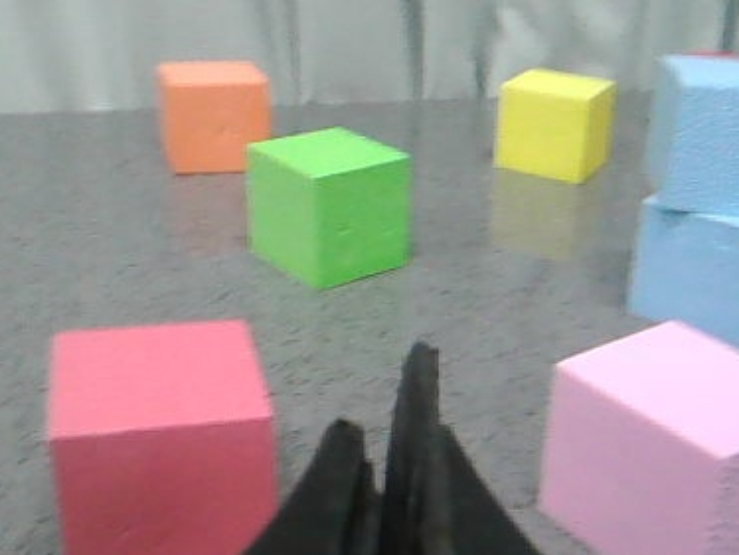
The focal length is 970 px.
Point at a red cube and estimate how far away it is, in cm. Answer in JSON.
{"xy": [157, 413], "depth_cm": 27.0}
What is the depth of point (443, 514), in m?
0.09
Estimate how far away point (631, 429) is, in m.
0.29
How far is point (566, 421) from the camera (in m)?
0.31
